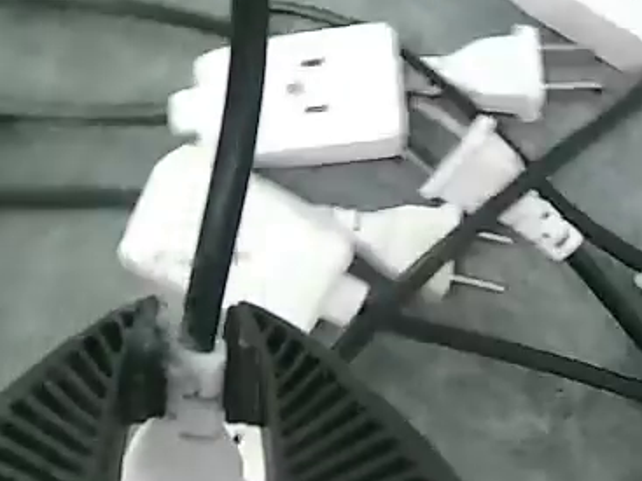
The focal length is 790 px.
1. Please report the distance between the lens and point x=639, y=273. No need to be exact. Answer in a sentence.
I'd say 213 mm.
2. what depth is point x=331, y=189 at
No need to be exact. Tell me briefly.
Roughly 208 mm from the viewpoint.
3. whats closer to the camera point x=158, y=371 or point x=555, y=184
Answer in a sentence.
The nearer one is point x=158, y=371.
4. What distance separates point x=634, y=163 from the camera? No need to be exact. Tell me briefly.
Around 222 mm.
